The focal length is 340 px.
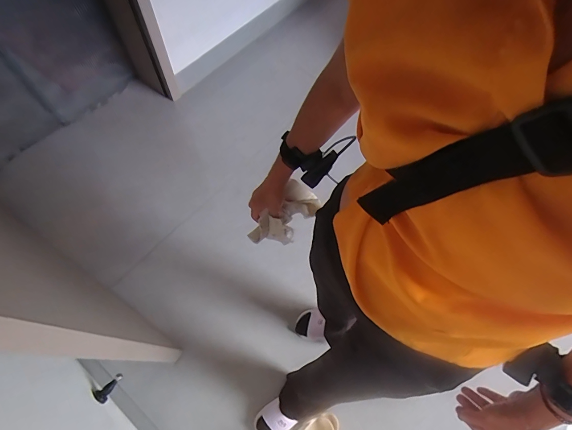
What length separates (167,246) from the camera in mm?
1283

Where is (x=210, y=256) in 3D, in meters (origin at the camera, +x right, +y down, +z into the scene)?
(-0.286, 0.157, 1.289)

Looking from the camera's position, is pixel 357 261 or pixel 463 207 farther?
pixel 357 261

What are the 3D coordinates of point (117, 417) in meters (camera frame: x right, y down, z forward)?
(-0.466, 0.561, 0.936)

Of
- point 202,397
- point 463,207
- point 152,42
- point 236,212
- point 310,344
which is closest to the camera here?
point 463,207

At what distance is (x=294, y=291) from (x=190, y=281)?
0.382 m

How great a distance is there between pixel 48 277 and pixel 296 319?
2.940 ft

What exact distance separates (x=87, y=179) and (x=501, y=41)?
1656mm

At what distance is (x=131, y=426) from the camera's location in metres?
0.943

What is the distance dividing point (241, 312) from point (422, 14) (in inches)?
45.07

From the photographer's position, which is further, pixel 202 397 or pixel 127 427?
pixel 202 397

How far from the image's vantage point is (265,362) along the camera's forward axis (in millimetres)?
1157

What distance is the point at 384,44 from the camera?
0.224 metres

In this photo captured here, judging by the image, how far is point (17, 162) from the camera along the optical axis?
1419 millimetres

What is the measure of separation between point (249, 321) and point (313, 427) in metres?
0.386

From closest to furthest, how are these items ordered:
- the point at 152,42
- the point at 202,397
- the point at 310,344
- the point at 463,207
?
the point at 463,207, the point at 202,397, the point at 310,344, the point at 152,42

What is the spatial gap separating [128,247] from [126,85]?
793 mm

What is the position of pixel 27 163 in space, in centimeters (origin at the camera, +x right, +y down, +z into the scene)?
(-109.9, -21.9, 143.6)

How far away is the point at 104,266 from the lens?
1.341 m

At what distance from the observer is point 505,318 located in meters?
0.290

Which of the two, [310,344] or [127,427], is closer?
[127,427]

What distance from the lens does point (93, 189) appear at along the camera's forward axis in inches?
58.91

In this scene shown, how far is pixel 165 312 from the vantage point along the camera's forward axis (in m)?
1.156
